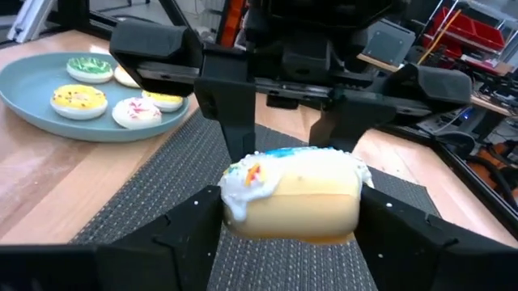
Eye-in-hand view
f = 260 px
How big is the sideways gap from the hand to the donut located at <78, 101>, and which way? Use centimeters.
left by 19.3 cm
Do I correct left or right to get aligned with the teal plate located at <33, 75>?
left
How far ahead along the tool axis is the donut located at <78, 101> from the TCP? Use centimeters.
roughly 16.3 cm
